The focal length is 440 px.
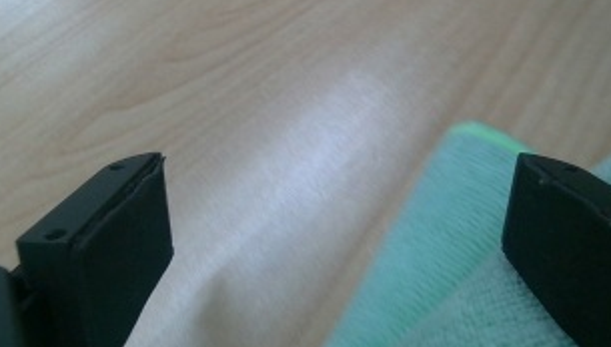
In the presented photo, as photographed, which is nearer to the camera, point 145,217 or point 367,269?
point 145,217

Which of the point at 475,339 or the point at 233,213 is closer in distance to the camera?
the point at 475,339

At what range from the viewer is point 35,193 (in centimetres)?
14.8

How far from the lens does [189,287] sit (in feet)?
0.452

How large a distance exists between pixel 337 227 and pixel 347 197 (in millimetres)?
12

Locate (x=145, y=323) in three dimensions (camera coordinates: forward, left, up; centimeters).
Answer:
(13.2, 4.9, -4.6)

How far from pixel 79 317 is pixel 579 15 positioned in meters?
0.230

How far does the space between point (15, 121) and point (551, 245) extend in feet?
0.572

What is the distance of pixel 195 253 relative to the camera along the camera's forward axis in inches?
5.61

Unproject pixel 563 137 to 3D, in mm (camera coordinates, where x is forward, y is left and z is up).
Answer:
(170, -102, 14)

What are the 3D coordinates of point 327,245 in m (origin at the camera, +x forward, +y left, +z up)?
(0.146, -0.007, -0.024)

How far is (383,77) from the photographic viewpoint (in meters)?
0.177

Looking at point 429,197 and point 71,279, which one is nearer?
point 71,279

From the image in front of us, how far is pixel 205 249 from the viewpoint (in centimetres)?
14.3

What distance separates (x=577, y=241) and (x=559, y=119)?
0.119 metres

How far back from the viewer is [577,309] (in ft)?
0.245

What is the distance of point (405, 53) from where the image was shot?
0.183 meters

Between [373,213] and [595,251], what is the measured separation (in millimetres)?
85

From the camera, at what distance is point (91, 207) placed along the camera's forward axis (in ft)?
0.241

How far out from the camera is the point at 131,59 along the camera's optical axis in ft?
0.569

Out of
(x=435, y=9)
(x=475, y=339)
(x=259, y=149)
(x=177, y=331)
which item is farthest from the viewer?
(x=435, y=9)

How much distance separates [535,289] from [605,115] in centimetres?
12.7

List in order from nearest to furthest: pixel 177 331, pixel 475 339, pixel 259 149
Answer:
pixel 475 339 < pixel 177 331 < pixel 259 149
